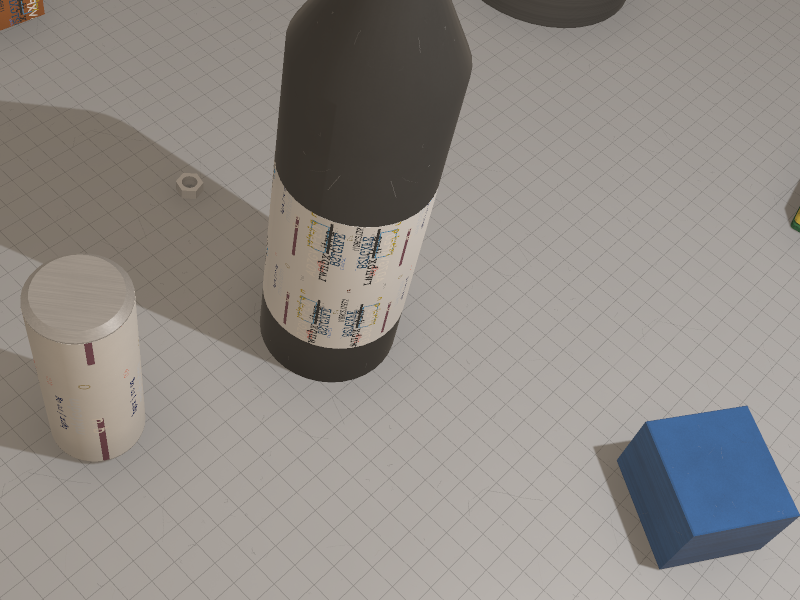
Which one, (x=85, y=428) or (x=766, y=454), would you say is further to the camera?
(x=766, y=454)

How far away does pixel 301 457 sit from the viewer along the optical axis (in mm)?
606

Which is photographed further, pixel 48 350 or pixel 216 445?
pixel 216 445

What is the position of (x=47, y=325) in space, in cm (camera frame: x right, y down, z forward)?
(-16.4, 1.2, 47.6)

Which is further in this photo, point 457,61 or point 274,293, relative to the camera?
point 274,293

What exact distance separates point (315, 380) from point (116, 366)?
0.513 ft

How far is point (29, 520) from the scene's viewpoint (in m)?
0.558

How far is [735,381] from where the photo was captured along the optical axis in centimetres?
68.9

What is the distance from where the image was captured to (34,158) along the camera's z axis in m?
0.701

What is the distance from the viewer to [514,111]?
2.644 feet

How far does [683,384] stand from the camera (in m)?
0.681

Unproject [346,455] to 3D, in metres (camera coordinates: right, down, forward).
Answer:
(-0.032, 0.093, 0.611)

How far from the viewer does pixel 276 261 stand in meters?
0.571

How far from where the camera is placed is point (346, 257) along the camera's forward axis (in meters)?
0.533

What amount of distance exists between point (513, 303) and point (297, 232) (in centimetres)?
21.3

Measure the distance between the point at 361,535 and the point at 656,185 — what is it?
37.1 cm

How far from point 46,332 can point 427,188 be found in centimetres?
19.6
